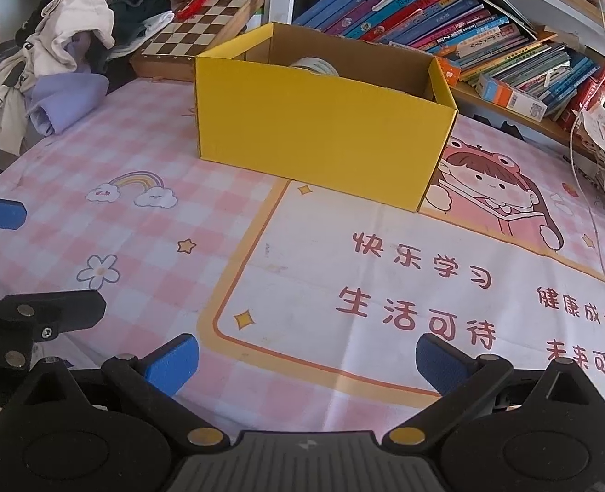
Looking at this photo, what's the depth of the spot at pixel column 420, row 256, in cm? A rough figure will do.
30 cm.
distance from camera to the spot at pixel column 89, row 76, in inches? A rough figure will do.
16 in.
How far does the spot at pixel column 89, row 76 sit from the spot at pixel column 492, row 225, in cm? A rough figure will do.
58 cm.
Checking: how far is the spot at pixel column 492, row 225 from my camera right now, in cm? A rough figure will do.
34 cm.
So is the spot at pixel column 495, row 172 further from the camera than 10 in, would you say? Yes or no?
Yes.
